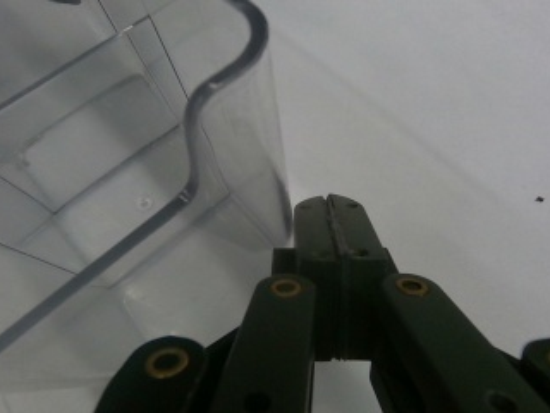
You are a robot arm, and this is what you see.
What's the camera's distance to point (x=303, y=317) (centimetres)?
6.2 cm

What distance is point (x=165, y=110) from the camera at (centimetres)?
17.3 cm

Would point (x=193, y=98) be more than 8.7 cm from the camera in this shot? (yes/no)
Yes

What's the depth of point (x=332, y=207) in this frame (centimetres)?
10.2 cm

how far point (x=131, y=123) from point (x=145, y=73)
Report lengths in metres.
0.029 m

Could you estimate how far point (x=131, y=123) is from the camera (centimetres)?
17.1 cm

